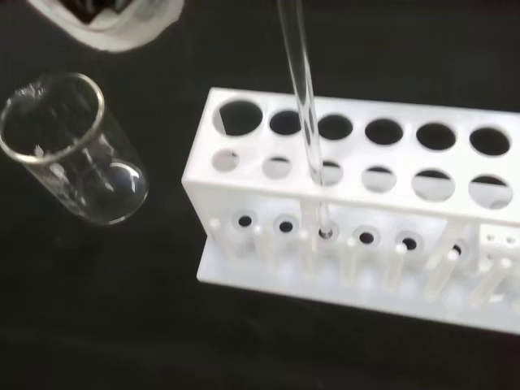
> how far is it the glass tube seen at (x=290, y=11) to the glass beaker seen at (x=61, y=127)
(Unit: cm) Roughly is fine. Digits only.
23
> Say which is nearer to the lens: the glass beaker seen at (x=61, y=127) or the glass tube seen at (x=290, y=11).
glass tube
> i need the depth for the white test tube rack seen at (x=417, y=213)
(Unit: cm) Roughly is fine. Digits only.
26
